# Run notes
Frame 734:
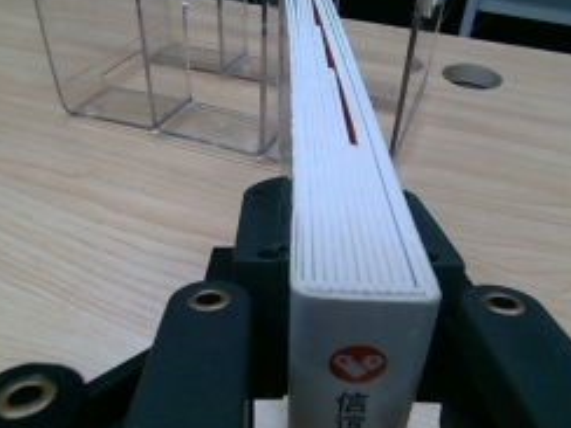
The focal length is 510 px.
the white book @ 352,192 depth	3.4 inches
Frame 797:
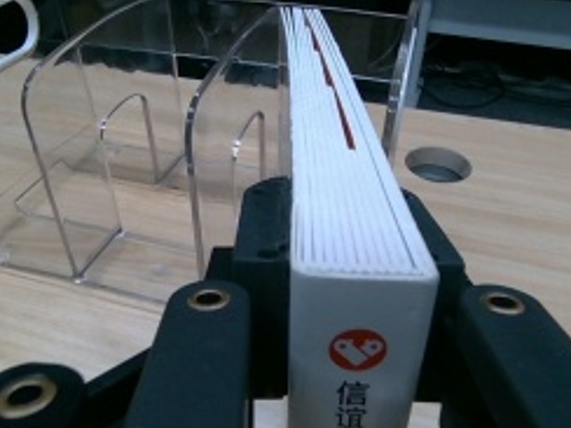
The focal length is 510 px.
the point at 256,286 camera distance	3.2 inches
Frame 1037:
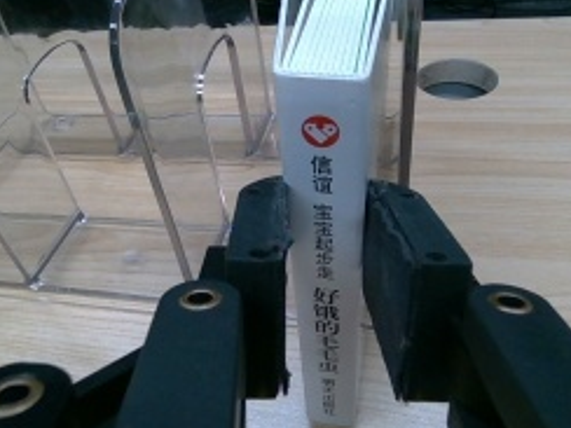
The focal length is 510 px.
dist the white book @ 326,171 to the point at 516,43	12.3 inches
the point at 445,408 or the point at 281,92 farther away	The point at 445,408
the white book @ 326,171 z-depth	3.6 inches
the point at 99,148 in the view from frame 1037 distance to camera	12.2 inches
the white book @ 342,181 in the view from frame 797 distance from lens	3.5 inches
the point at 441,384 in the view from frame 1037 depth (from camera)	3.2 inches
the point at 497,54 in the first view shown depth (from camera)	18.2 inches
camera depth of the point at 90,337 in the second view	10.5 inches
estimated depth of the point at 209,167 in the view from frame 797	9.0 inches
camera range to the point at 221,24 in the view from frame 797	12.5 inches
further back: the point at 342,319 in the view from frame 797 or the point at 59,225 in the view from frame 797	The point at 59,225 in the view from frame 797
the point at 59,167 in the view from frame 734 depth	12.7 inches
